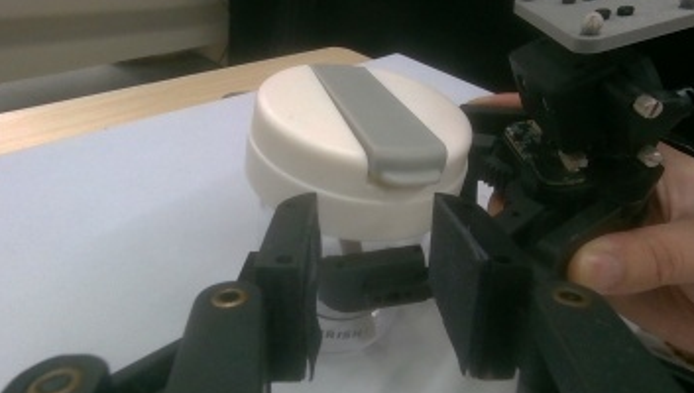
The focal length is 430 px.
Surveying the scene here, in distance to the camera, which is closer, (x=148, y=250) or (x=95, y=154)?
(x=148, y=250)

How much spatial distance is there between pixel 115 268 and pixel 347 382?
0.134 m

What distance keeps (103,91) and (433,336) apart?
1.954 m

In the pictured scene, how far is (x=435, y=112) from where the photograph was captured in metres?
0.156

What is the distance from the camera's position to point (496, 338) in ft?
0.250

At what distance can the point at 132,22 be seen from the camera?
1426mm

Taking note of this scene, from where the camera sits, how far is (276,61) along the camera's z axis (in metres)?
0.554

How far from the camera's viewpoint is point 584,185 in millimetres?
149

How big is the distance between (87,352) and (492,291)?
0.601 ft

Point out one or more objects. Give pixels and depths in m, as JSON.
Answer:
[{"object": "grey strap", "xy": [380, 126], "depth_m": 0.136}, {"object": "cream lid", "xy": [356, 154], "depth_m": 0.127}]

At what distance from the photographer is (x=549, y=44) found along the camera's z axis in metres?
0.154

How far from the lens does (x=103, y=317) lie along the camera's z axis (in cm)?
19.6

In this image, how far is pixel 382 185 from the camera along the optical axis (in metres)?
0.129

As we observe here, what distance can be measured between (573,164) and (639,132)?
0.027 metres

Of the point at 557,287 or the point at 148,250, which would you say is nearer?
the point at 557,287

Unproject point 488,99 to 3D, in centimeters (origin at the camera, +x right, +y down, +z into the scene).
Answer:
(6.8, -4.7, 20.9)

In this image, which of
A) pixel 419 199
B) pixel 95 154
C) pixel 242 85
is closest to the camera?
pixel 419 199

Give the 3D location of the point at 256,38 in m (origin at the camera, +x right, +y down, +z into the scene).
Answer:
(-0.309, -0.540, 1.452)
